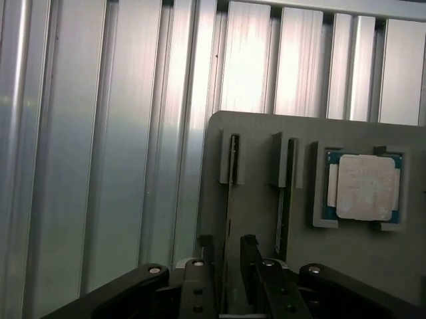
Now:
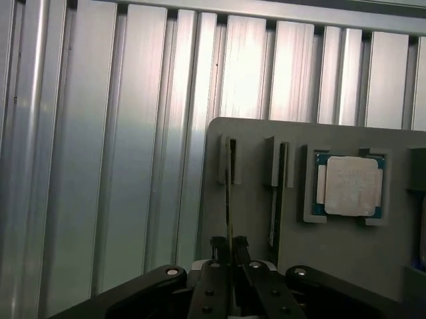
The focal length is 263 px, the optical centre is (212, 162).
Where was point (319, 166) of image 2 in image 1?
[331, 165]
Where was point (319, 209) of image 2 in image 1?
[330, 212]
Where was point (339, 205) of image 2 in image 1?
[352, 208]
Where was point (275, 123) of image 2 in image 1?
[282, 117]
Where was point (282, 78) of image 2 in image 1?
[288, 70]
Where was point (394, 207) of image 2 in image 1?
[412, 211]
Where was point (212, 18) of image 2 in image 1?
[212, 5]
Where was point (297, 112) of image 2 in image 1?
[304, 107]
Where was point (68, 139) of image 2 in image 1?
[54, 136]
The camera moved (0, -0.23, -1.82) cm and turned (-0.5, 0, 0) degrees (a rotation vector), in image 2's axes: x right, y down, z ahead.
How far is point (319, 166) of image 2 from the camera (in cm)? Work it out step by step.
Same point in image 1: (331, 165)
Lens distortion: small
With the camera's turn undone = (331, 165) rotated by (0.5, 0, 0) degrees = (331, 163)
Disparity in x = 331 − 319 = 12 px
Pixels from centre = 331 − 212 = 119 px
Depth = (focal length × move right − pixels from centre × move ahead) / disparity = (263 × 0 − 119 × (-1.82)) / 12 = (0 − (-216.58)) / 12 = 216.58 / 12 = 18.0 cm
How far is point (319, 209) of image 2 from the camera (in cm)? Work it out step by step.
Same point in image 1: (330, 212)
Lens distortion: small
With the camera's turn undone = (330, 212) rotated by (0.5, 0, 0) degrees = (330, 210)
Disparity in x = 330 − 319 = 11 px
Pixels from centre = 330 − 212 = 118 px
Depth = (focal length × move right − pixels from centre × move ahead) / disparity = (263 × 0 − 118 × (-1.82)) / 11 = (0 − (-214.76)) / 11 = 214.76 / 11 = 19.5 cm
